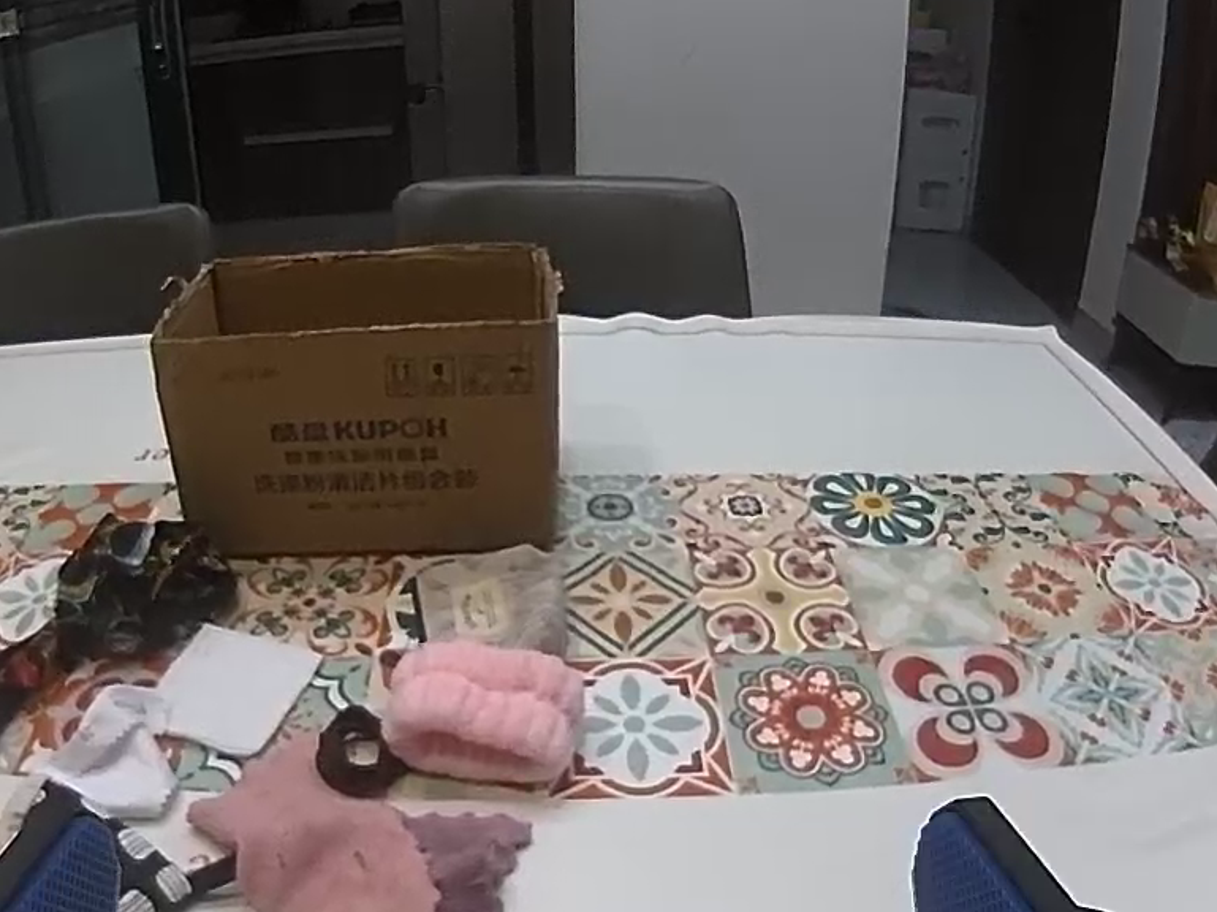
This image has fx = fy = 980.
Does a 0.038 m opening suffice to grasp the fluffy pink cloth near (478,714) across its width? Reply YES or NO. NO.
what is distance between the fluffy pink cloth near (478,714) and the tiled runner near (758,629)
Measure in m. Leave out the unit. 0.186
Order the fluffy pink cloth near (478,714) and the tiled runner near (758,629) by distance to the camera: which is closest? fluffy pink cloth
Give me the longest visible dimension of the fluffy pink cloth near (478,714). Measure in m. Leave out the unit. 0.089
